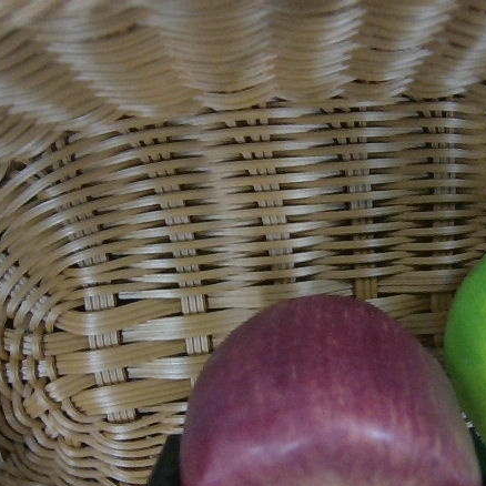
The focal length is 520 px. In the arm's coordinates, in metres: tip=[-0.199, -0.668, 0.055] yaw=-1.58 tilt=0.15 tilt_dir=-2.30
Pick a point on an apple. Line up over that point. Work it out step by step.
Apple: at (326, 426)
Going straight down, the gripper lands at: (298, 389)
Gap right in the picture ≈ -0.005 m (measured in the arm's xy plane; from this camera angle, the point appears right of the landing spot)
Gap up in the picture ≈ 0.032 m (measured in the arm's xy plane; from this camera angle, the point appears below the landing spot)
Picture right, in the arm's axes = (cos(yaw), sin(yaw)) = (cos(-1.58), sin(-1.58)) = (-0.009, -1.000)
Picture up, in the arm's axes = (-sin(yaw), cos(yaw)) = (1.000, -0.009)
Move = gap right × picture right + gap up × picture up = -0.005 × (-0.009, -1.000) + 0.032 × (1.000, -0.009) = (0.032, 0.005) m
Goal = tip + move = (-0.199, -0.668) + (0.032, 0.005) = (-0.167, -0.663) m
Length of the move = √(0.032² + 0.005²) = 0.032 m
Lined up already (within 0.02 m)? 0.032 ≥ 0.02, so no
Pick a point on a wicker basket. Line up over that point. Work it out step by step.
Wicker basket: at (151, 171)
Going straight down, the gripper lands at: (298, 389)
Gap right in the picture ≈ -0.049 m
Gap up in the picture ≈ 0.087 m
Picture right, in the arm's axes = (cos(yaw), sin(yaw)) = (cos(-1.58), sin(-1.58)) = (-0.009, -1.000)
Picture up, in the arm's axes = (-sin(yaw), cos(yaw)) = (1.000, -0.009)
Move = gap right × picture right + gap up × picture up = -0.049 × (-0.009, -1.000) + 0.087 × (1.000, -0.009) = (0.087, 0.048) m
Goal = tip + move = (-0.199, -0.668) + (0.087, 0.048) = (-0.112, -0.620) m
Length of the move = √(0.087² + 0.048²) = 0.099 m
Lined up already (within 0.02 m)? 0.099 ≥ 0.02, so no
